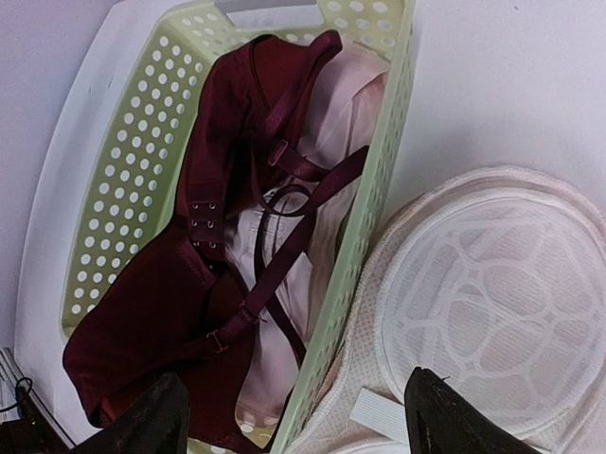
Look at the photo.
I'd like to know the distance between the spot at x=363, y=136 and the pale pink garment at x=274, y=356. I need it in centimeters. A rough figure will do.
14 cm
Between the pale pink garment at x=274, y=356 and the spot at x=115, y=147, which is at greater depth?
the spot at x=115, y=147
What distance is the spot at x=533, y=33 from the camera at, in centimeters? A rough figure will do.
18 cm
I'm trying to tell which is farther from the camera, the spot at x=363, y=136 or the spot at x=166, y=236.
the spot at x=166, y=236
